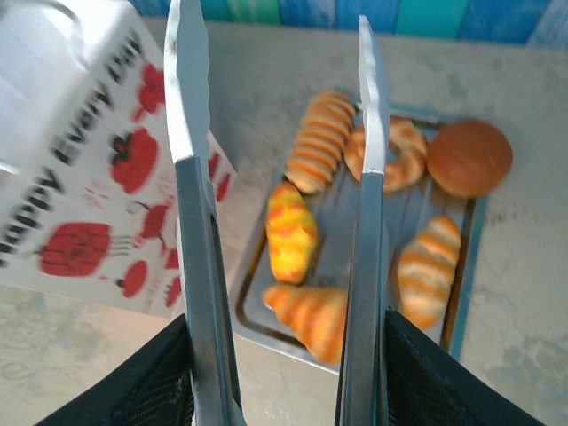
From the camera's view, the grey metal tray near (x=411, y=208) is located, with respect to the hand, on the right.
Direction to move the gripper sideways, toward the croissant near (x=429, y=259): right.
